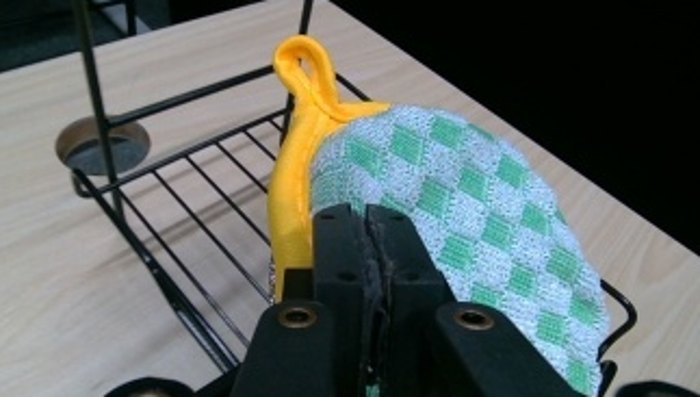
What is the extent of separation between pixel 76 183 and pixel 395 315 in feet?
0.519

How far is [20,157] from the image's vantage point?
236 millimetres

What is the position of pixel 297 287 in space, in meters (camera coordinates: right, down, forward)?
(-0.010, 0.017, 0.089)

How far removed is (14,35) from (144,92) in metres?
1.221

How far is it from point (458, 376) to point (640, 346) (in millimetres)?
247

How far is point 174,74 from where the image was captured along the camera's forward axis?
1.019ft

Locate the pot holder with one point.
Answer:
(464, 189)

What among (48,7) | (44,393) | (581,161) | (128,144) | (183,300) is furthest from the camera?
(48,7)

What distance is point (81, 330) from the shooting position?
18.7 centimetres

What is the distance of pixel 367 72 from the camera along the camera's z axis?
36.8 cm

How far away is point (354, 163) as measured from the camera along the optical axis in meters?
0.137

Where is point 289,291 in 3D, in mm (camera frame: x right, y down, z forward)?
(-11, 18, 87)

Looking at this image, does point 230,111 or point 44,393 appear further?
point 230,111

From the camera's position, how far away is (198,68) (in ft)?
1.053

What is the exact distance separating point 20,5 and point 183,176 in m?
1.419

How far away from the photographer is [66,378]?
0.173 metres

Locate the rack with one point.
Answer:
[185, 194]

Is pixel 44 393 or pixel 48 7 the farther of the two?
pixel 48 7

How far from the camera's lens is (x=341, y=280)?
0.081m
